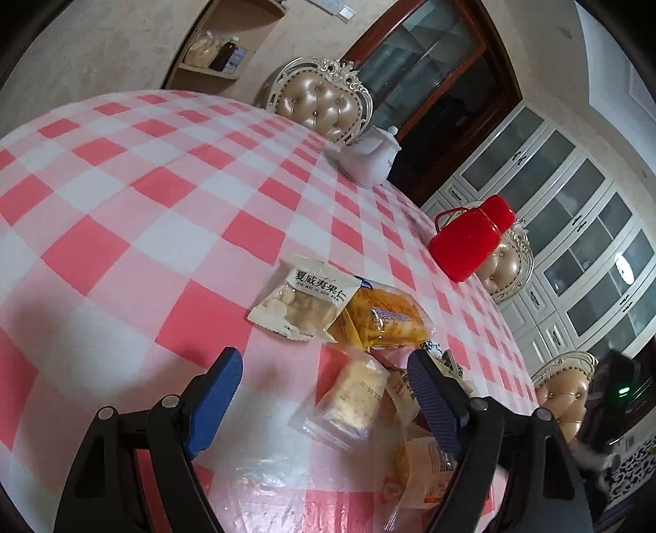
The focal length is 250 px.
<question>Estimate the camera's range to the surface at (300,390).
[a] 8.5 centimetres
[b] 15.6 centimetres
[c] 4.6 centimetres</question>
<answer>b</answer>
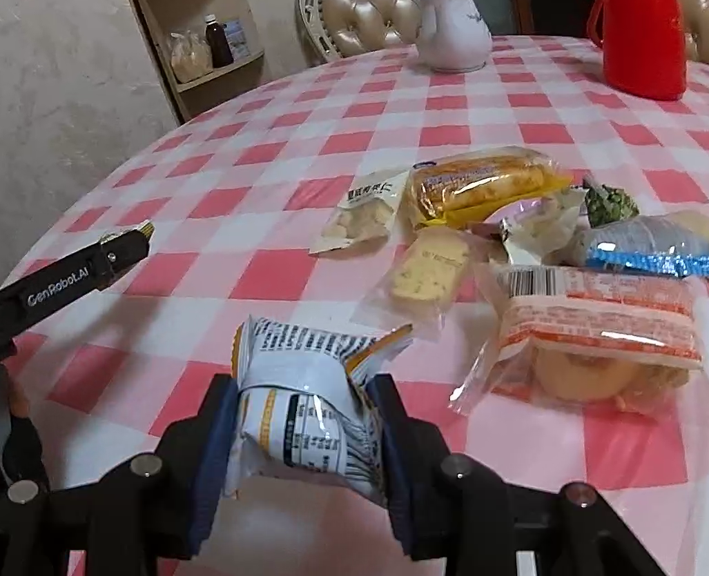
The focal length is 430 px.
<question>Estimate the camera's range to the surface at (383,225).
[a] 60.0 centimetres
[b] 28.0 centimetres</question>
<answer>b</answer>
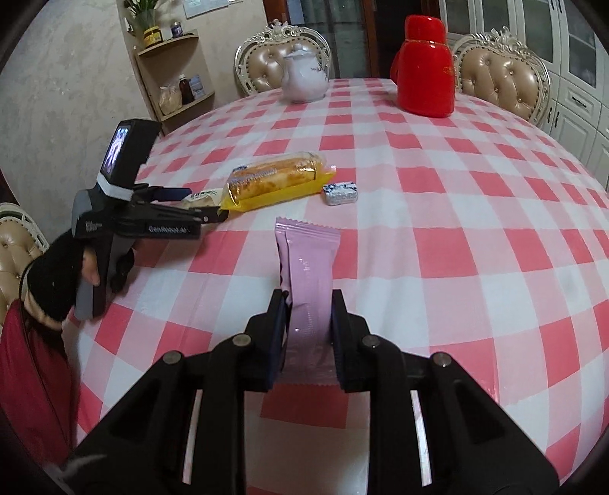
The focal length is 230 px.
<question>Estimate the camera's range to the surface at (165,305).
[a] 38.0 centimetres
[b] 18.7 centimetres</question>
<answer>b</answer>
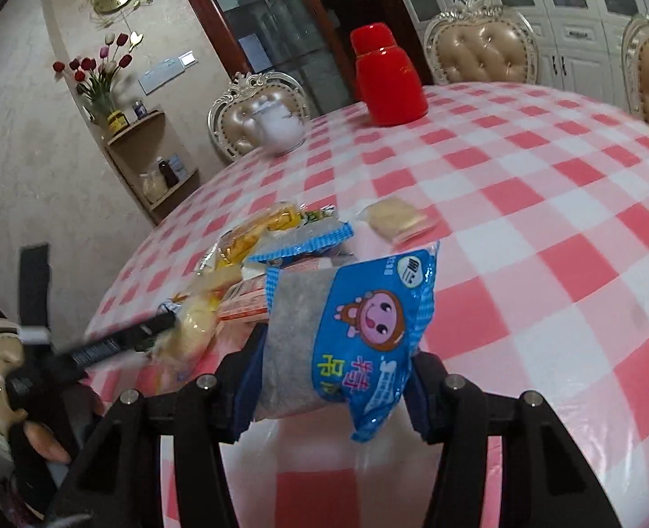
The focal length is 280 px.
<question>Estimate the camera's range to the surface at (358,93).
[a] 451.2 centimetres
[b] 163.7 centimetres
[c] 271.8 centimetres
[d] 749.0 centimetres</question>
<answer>b</answer>
